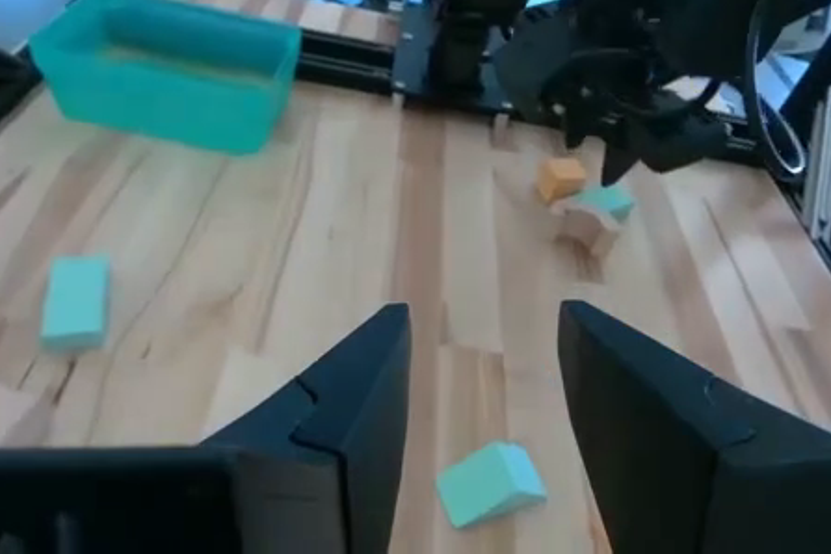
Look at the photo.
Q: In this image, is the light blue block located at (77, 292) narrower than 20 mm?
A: No.
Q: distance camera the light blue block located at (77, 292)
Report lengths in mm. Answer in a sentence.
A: It's about 358 mm away.
